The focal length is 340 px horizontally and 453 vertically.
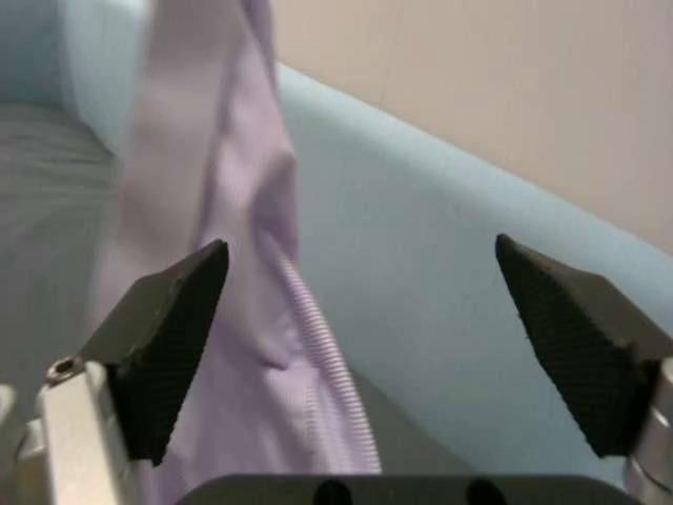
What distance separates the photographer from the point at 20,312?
1.792ft

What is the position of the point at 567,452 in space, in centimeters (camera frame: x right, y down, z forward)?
(36.5, 23.5, 52.8)

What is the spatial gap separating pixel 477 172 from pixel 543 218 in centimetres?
11.1

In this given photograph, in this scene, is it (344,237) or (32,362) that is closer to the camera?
(32,362)

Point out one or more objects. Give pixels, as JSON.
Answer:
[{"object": "shirt", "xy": [236, 264]}]

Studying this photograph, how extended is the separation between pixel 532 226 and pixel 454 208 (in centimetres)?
11.8

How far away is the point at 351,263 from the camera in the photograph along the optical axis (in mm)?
696

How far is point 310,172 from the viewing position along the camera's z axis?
0.73 meters

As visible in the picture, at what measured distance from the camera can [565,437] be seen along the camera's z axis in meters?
0.53

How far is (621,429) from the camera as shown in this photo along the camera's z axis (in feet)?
0.25

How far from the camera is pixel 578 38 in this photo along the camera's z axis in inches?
18.63

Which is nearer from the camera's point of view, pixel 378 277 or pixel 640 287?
pixel 640 287

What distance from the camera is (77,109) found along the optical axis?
1223mm

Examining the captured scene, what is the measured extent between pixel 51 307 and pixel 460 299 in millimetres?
696

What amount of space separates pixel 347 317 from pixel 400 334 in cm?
11.6

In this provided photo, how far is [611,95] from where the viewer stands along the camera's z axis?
464 millimetres

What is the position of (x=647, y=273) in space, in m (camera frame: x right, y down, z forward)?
(0.426, 0.022, 0.461)

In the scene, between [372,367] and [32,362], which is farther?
[372,367]
